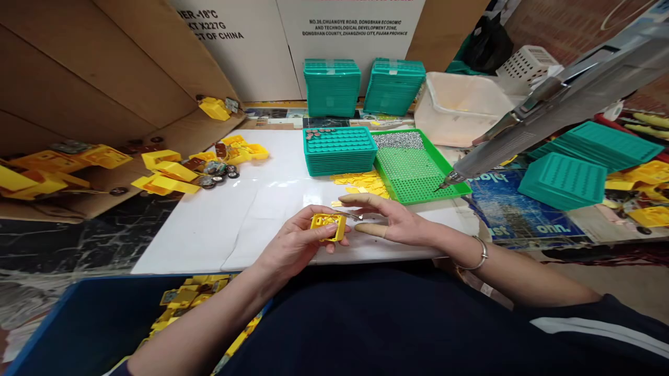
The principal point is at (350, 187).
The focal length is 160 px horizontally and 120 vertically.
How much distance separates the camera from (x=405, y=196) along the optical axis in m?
0.321

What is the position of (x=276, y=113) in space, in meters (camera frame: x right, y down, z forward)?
(-0.213, -0.286, 0.477)

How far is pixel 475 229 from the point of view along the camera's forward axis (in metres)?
0.303

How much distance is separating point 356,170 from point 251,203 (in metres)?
0.220

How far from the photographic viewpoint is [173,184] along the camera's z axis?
28.3 cm

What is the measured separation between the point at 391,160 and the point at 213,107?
45.1 cm

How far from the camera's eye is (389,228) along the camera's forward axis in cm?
21.5

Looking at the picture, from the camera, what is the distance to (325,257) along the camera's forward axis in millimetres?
260

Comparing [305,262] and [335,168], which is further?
[335,168]

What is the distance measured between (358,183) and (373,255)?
0.175 metres

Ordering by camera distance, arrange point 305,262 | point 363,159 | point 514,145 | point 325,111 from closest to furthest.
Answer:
1. point 514,145
2. point 305,262
3. point 363,159
4. point 325,111

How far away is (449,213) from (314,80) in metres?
0.479

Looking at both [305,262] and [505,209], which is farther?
[505,209]

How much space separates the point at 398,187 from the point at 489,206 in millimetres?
188

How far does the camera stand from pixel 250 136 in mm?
418

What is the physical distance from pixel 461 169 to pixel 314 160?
23.3 cm

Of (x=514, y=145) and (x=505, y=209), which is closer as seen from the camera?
(x=514, y=145)

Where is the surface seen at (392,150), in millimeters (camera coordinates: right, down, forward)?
(102, -119, 394)

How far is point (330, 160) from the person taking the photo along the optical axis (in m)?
0.317

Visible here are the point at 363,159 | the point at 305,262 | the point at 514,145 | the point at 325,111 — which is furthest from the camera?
the point at 325,111

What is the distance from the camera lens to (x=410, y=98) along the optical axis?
444mm

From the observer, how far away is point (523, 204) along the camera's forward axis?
13.43 inches

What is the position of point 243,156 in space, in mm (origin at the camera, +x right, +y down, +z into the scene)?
(-222, -86, 345)
